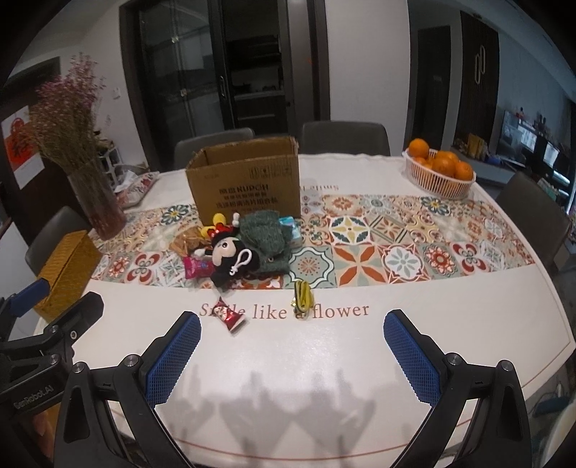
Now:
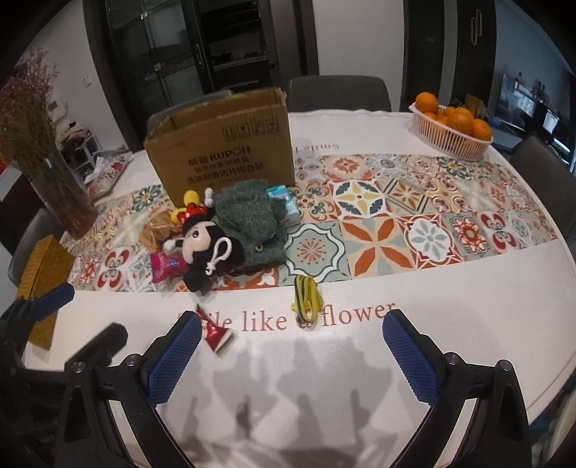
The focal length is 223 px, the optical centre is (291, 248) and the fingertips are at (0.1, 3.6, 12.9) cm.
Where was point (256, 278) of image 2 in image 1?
[266, 282]
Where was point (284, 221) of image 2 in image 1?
[290, 243]
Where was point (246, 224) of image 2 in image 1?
[263, 241]
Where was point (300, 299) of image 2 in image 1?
[297, 297]
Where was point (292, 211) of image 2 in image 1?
[297, 236]
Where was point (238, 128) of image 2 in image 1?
[261, 169]
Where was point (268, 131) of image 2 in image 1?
[283, 174]
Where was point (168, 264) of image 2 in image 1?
[198, 265]
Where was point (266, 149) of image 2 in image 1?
[281, 188]
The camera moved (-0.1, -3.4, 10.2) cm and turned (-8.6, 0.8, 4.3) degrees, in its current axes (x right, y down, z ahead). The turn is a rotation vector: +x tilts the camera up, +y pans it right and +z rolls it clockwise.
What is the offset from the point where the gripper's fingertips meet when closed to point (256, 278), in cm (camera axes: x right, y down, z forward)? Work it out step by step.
Same point in image 1: (266, 282)
Lens distortion: small
With the camera's turn undone = (266, 282) rotated by (8.6, -0.8, -4.3) degrees = (265, 250)
Shift in y = 250 - 278 = -28 px
Pixels from centre = 250 - 248 = 2 px
Depth = (focal length * move down - pixels from centre * move ahead) / shift = (223 * (-3.4) - 2 * 10.2) / (-28) = (-758.2 - 20.4) / (-28) = -778.6 / (-28) = 27.8 cm
Right of the camera = (x - centre x) * depth / focal length = (256 - 291) * 27.8 / 223 = -4.4 cm
Down from the camera = (y - centre y) * depth / focal length = (278 - 248) * 27.8 / 223 = 3.7 cm
Offset = (right, down, depth) - fingertips = (-4.4, 3.7, 27.8) - (0.1, 3.6, 12.9) = (-4.5, 0.1, 14.9) cm
Is that point where the fingertips would close? no
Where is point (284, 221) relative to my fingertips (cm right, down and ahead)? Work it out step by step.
Same point in image 1: (290, 243)
Lens distortion: small
With the camera's turn undone = (290, 243) rotated by (8.6, -0.8, -4.3) degrees = (285, 209)
Shift in y = 209 - 221 = -12 px
Pixels from centre = 209 - 248 = -39 px
Depth = (focal length * move down - pixels from centre * move ahead) / shift = (223 * (-3.4) - (-39) * 10.2) / (-12) = (-758.2 - (-397.8)) / (-12) = -360.4 / (-12) = 30.0 cm
Right of the camera = (x - centre x) * depth / focal length = (284 - 291) * 30.0 / 223 = -0.9 cm
Down from the camera = (y - centre y) * depth / focal length = (221 - 248) * 30.0 / 223 = -3.6 cm
Offset = (right, down, depth) - fingertips = (-0.9, -3.6, 30.0) - (0.1, 3.6, 12.9) = (-1.0, -7.2, 17.1) cm
Is that point where the fingertips would close? no
